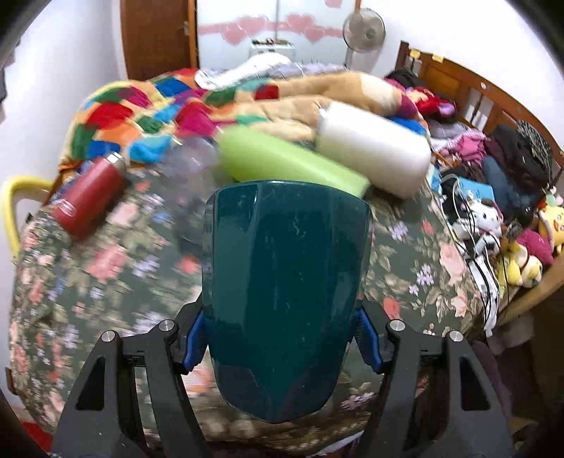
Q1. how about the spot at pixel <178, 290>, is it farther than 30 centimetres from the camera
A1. No

